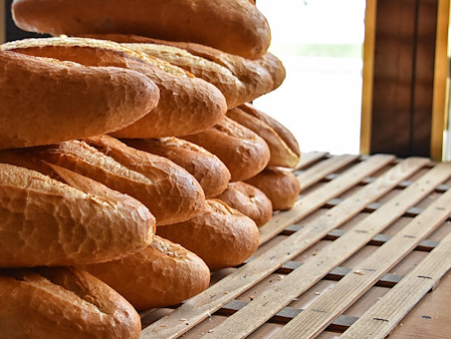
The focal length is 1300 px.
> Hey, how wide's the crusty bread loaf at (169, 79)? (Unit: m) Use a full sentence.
For the crusty bread loaf at (169, 79), the width is 0.10 meters.
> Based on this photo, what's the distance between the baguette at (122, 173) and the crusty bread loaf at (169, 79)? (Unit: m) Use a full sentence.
The crusty bread loaf at (169, 79) lies at a distance from the baguette at (122, 173) of about 0.16 meters.
